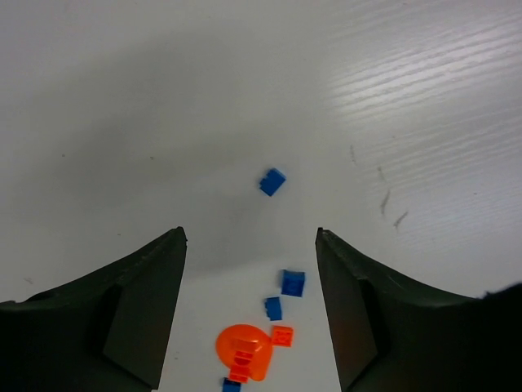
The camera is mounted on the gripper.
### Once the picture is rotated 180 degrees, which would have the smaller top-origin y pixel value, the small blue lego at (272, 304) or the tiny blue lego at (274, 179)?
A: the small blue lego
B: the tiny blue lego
A: the small blue lego

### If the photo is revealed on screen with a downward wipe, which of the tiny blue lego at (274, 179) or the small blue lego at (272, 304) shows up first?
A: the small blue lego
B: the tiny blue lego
B: the tiny blue lego

